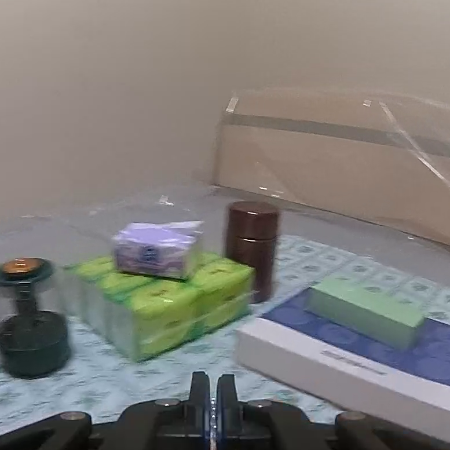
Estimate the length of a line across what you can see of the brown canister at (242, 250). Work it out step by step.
Physical size ≈ 9.9 cm
Endpoints: (224, 249), (274, 253)
Apparent size = √((274 - 224)² + (253 - 249)²) = 50 px
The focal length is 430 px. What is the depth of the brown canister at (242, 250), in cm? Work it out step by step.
Depth = focal length · physical size / apparent size = 430 · 9.9 / 50 = 85.1 cm
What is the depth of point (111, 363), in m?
0.618
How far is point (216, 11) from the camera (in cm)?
159.1
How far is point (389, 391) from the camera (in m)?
0.501
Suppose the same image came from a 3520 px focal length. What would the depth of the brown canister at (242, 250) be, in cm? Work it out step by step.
Depth = focal length · physical size / apparent size = 3520 · 9.9 / 50 = 697.0 cm
